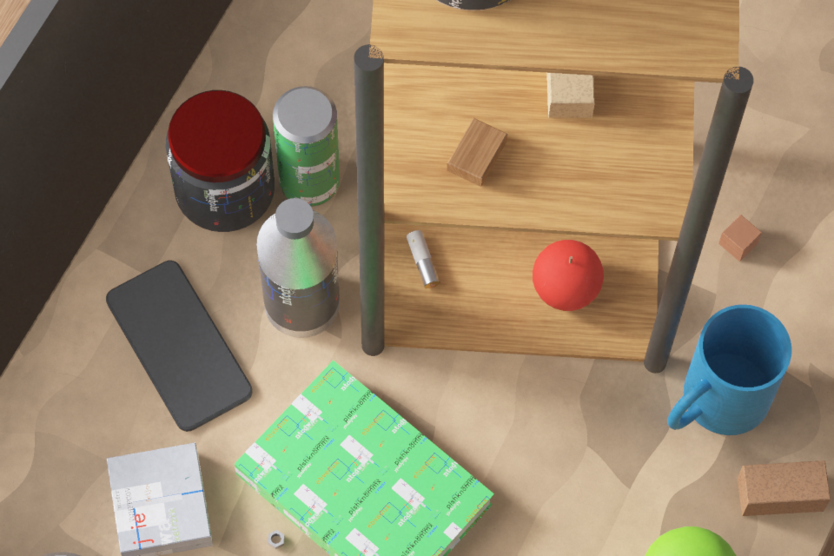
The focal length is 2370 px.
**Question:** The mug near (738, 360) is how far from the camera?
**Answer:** About 2.02 metres.

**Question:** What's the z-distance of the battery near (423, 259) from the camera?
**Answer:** About 2.03 metres.

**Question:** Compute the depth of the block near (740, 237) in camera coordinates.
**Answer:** About 2.04 metres.

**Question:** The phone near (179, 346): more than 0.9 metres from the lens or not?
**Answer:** Yes.

